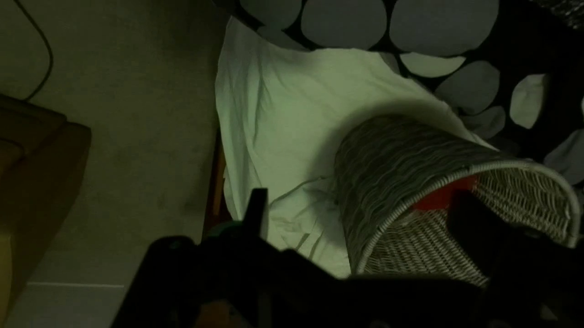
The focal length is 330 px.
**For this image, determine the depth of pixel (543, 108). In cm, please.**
54.9cm

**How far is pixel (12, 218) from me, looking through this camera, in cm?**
84.5cm

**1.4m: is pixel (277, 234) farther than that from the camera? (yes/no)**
no

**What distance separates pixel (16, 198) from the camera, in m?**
0.882m

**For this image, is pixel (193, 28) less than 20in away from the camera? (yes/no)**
no

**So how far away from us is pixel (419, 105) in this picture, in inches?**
22.4in

